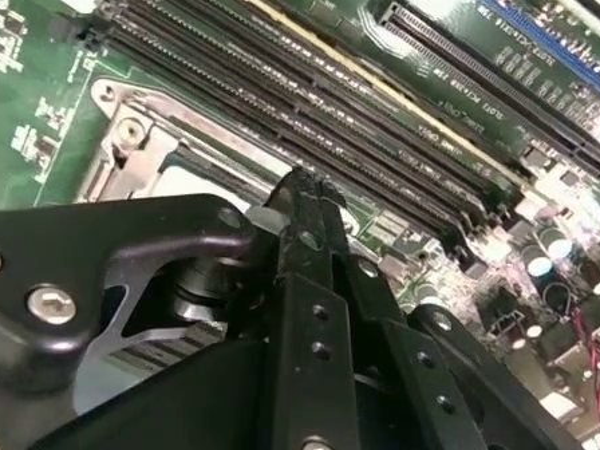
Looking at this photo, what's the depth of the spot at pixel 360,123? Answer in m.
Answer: 0.171 m
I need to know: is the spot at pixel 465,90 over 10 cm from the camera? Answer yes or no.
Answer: yes
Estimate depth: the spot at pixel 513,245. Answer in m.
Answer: 0.200 m
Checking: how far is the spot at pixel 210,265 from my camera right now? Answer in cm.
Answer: 10.5 cm
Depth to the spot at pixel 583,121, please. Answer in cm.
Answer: 17.3 cm
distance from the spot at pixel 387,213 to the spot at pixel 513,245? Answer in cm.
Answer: 4.9 cm
